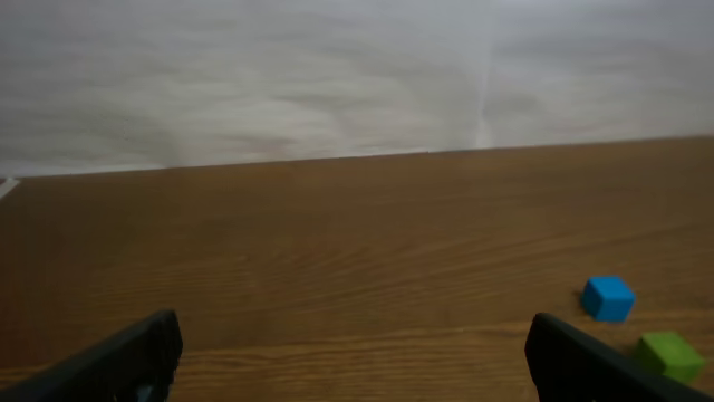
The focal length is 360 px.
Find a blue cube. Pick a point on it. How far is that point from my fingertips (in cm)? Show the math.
Where the fingertips would meet: pixel (350, 335), depth ~ 9.6 cm
Blue cube: pixel (608, 296), depth ~ 30.7 cm
Forward = object depth - fingertip depth = 30.7 - 9.6 = 21.1 cm
Right of the fingertips ~ 22.2 cm
Down from the fingertips ~ 4.5 cm
Straight-line distance = sqrt(forward**2 + right**2 + down**2) = sqrt(21.1**2 + 22.2**2 + 4.5**2) = 31.0 cm
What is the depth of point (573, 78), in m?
0.597
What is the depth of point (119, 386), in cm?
7.7
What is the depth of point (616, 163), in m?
0.583
